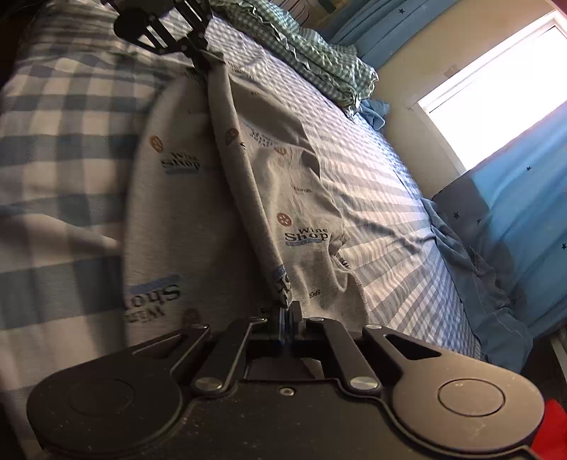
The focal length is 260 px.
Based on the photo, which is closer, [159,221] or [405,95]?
[159,221]

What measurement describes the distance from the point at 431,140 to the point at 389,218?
93.3 cm

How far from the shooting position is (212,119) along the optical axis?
0.235 metres

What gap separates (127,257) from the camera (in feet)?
0.448

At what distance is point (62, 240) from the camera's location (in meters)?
0.113

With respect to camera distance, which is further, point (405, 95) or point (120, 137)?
point (405, 95)

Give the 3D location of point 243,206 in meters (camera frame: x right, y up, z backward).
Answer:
(-0.031, 0.026, -0.185)

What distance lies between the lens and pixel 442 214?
1133 mm

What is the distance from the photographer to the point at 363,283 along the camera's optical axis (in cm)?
34.5

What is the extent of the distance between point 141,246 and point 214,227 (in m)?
0.063

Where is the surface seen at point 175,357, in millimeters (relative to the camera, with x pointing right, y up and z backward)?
(-32, -32, -65)

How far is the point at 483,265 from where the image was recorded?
100.4 centimetres

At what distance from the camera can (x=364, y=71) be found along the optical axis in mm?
827

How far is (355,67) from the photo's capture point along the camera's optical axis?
81.1cm

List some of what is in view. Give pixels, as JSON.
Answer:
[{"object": "checked bed", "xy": [390, 197]}]

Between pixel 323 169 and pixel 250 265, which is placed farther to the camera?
pixel 323 169

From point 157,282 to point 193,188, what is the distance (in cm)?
9.1

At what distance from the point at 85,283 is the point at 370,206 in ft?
1.621
